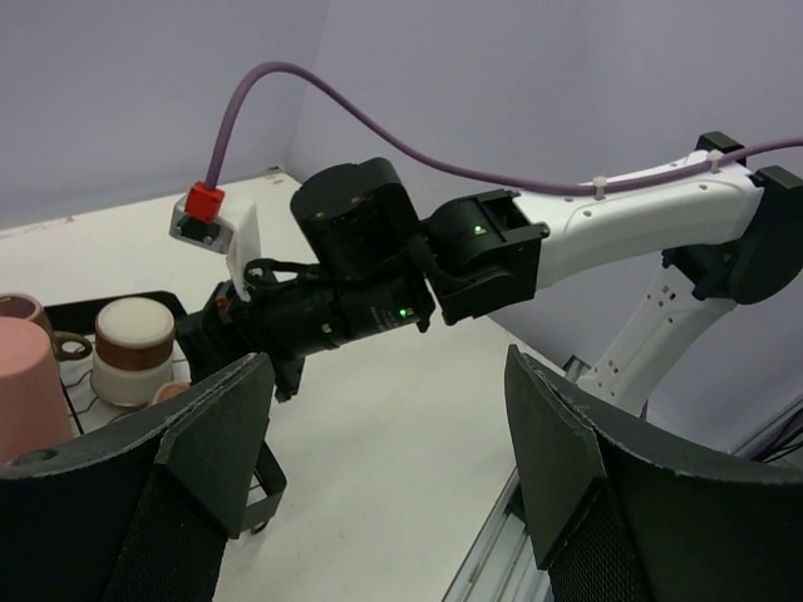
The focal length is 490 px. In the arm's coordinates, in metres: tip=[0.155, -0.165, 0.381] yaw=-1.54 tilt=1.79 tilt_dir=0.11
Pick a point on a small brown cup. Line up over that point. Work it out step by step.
Small brown cup: pixel (20, 306)
Where the gripper would land: below the picture
Error right in the picture ≈ -0.257 m
Error up in the picture ≈ 0.243 m
Picture right, in the arm's axes = (cos(yaw), sin(yaw)) = (cos(-1.54), sin(-1.54)) = (0.031, -1.000)
Picture up, in the arm's axes = (-sin(yaw), cos(yaw)) = (1.000, 0.031)
Move = error right × picture right + error up × picture up = -0.257 × (0.031, -1.000) + 0.243 × (1.000, 0.031) = (0.235, 0.265) m
New position = tip + move = (0.155, -0.165) + (0.235, 0.265) = (0.390, 0.100) m
Distance to move = √(0.235² + 0.265²) = 0.354 m
Lined up already (within 0.02 m)? 0.354 ≥ 0.02, so no
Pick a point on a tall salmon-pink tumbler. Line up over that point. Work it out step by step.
Tall salmon-pink tumbler: pixel (34, 420)
Where the gripper would land: below the picture
Error right in the picture ≈ -0.190 m
Error up in the picture ≈ 0.144 m
Picture right, in the arm's axes = (cos(yaw), sin(yaw)) = (cos(-1.54), sin(-1.54)) = (0.031, -1.000)
Picture up, in the arm's axes = (-sin(yaw), cos(yaw)) = (1.000, 0.031)
Move = error right × picture right + error up × picture up = -0.190 × (0.031, -1.000) + 0.144 × (1.000, 0.031) = (0.138, 0.194) m
New position = tip + move = (0.155, -0.165) + (0.138, 0.194) = (0.293, 0.029) m
Distance to move = √(0.138² + 0.194²) = 0.238 m
Lined up already (within 0.02 m)? 0.238 ≥ 0.02, so no
